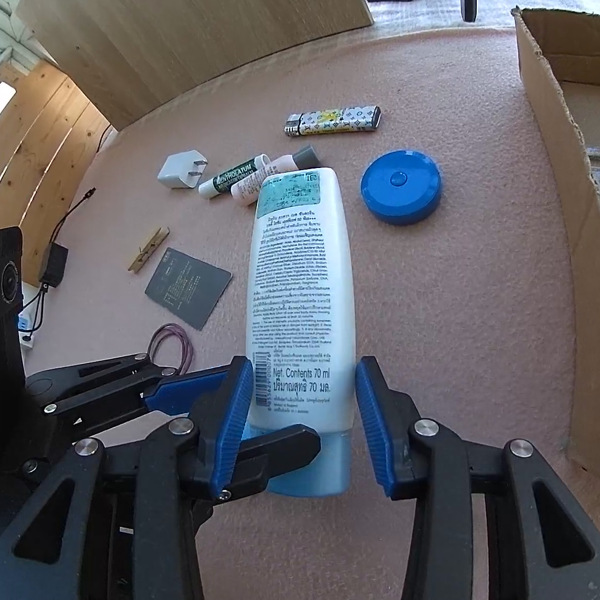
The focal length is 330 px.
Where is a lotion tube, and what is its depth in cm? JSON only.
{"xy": [302, 325], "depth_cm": 12.1}
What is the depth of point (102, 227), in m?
0.403
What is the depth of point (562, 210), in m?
0.136
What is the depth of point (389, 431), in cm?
7.5
